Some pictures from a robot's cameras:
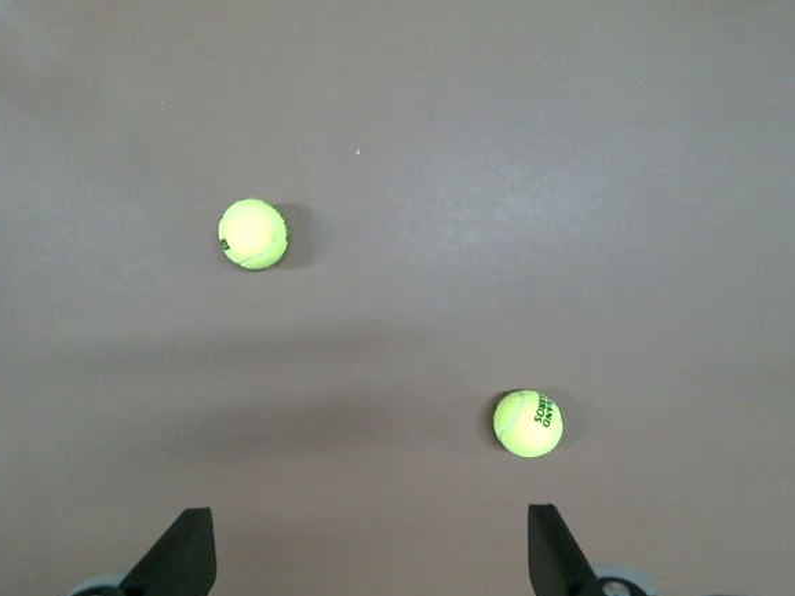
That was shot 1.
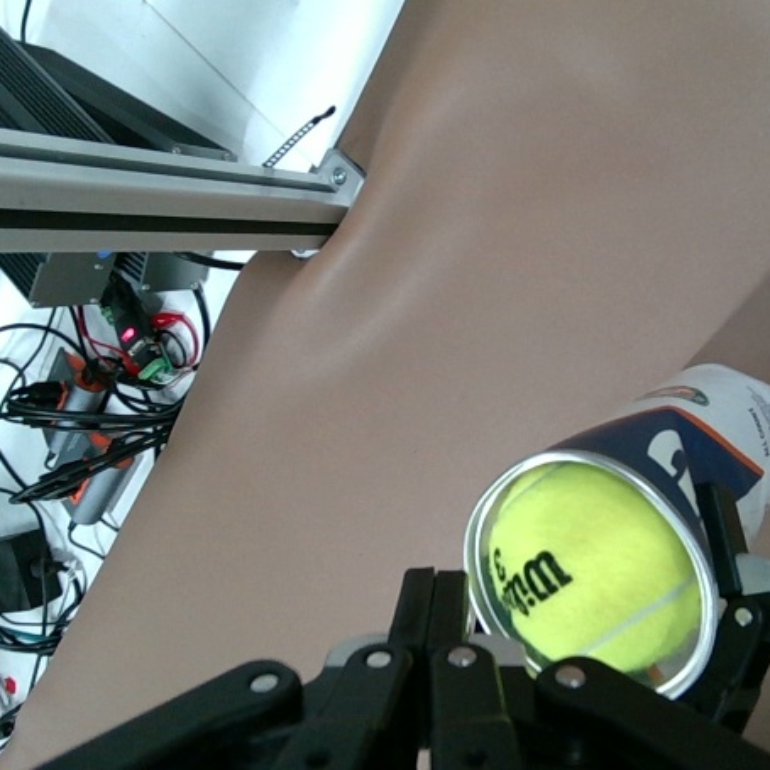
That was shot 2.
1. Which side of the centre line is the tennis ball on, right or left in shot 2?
right
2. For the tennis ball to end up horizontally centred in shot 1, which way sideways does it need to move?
right
